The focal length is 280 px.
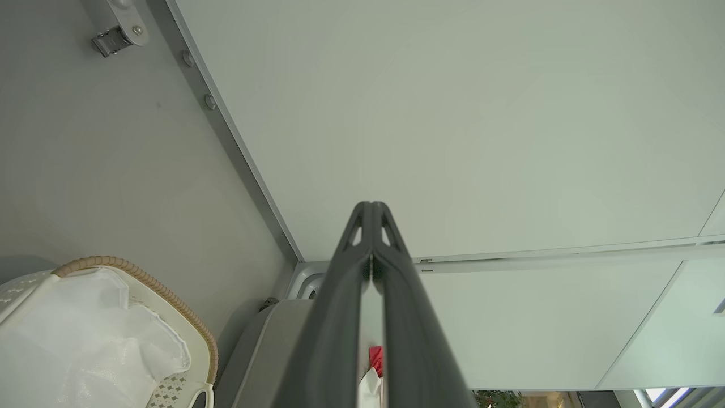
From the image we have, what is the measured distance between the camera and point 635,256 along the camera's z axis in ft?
2.295
